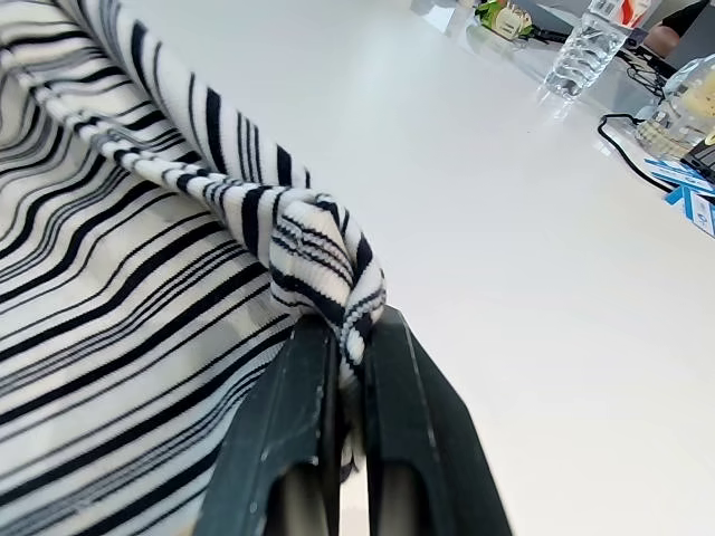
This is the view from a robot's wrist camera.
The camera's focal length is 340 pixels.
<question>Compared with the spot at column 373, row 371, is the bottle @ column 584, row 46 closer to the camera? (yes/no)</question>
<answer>no</answer>
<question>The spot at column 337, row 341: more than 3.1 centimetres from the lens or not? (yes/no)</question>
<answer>yes</answer>
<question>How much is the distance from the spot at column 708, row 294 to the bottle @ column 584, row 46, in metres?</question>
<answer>0.393 metres</answer>
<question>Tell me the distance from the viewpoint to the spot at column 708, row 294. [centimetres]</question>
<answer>31.6 centimetres</answer>
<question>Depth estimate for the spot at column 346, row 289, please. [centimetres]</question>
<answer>7.2 centimetres</answer>
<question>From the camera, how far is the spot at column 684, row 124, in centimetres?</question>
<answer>46.1 centimetres</answer>
